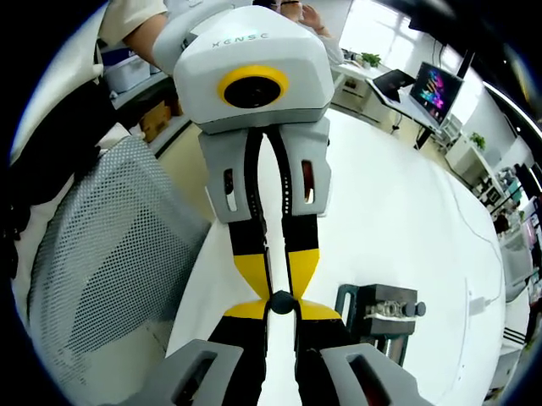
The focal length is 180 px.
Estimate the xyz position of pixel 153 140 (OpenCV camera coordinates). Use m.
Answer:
(-1.033, -0.610, 1.133)

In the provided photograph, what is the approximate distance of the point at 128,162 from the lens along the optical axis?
4.84 inches

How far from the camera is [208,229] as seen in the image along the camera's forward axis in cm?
23.8

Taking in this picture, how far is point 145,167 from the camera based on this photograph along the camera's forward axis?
0.139m

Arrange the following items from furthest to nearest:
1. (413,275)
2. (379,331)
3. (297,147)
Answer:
(413,275)
(379,331)
(297,147)

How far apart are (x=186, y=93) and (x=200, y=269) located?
0.197 metres

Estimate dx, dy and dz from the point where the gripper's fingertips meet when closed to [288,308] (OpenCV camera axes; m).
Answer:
(0.003, 0.005, -0.011)

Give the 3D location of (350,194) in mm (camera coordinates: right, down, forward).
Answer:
(125, -34, 295)

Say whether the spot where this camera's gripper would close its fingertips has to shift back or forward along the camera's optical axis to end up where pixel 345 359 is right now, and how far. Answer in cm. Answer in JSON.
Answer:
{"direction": "back", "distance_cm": 8.0}

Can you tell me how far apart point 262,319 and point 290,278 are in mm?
43

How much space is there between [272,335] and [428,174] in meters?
0.586

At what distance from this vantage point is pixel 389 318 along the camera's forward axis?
150 mm

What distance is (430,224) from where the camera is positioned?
0.297 m

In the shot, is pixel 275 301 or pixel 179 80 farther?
pixel 275 301

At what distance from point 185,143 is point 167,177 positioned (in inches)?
61.07

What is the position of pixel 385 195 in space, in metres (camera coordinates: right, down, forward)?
(0.212, -0.037, 0.311)

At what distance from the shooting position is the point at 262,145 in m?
0.330

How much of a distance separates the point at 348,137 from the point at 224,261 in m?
0.399

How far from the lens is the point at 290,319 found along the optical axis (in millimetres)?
182

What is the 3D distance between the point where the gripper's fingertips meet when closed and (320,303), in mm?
97

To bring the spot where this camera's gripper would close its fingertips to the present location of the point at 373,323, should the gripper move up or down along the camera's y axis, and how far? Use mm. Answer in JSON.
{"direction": "down", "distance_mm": 57}

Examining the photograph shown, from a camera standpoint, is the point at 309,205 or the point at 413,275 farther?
the point at 413,275

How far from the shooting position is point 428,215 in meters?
0.311

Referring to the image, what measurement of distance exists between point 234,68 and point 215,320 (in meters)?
0.220

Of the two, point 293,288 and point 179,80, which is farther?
point 293,288

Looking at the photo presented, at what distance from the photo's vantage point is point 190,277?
0.194 m

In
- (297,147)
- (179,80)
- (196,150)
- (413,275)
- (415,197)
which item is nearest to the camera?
(179,80)
